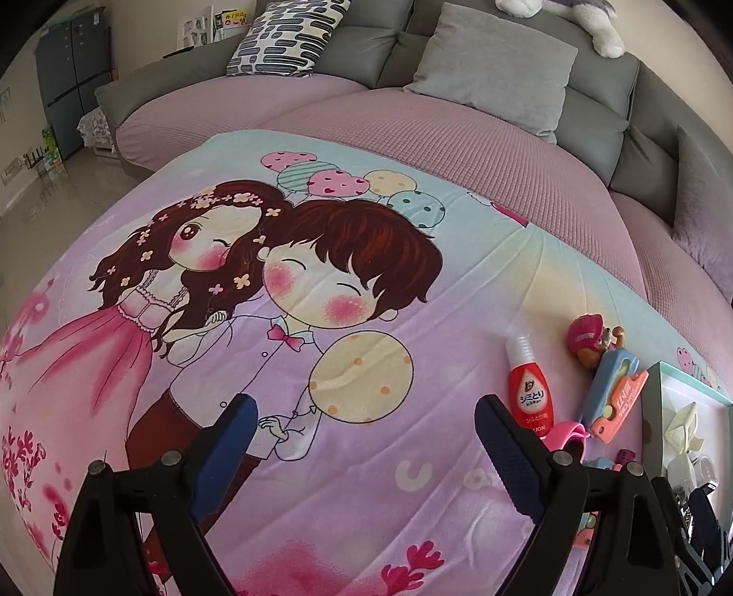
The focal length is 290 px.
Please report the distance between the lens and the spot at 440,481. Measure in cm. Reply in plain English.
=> 14 cm from the camera.
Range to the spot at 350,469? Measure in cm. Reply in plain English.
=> Maybe 14 cm.
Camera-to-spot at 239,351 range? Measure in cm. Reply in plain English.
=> I'd estimate 18 cm.
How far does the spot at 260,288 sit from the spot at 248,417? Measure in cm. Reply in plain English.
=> Estimated: 12 cm.
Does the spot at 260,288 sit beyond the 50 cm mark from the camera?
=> no
